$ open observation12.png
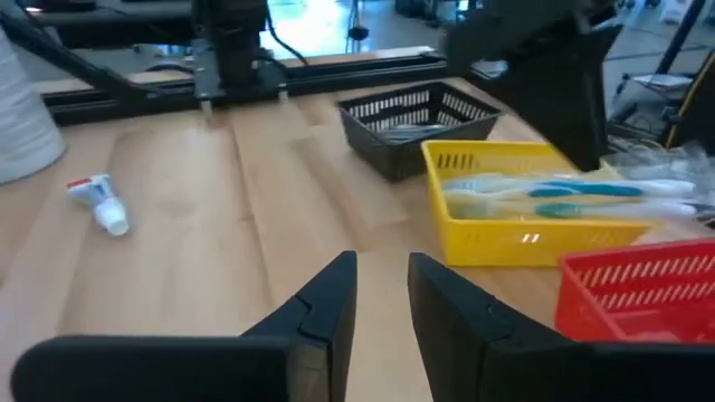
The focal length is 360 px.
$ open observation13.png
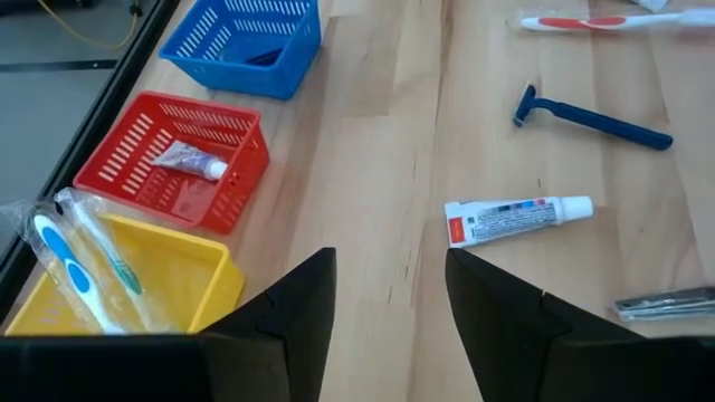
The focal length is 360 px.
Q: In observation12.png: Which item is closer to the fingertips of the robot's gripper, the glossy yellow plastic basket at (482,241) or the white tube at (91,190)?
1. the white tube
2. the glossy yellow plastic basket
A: 2
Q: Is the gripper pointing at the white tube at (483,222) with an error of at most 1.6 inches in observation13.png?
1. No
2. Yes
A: 1
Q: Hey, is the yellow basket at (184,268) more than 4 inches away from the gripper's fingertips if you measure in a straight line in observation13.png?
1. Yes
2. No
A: 1
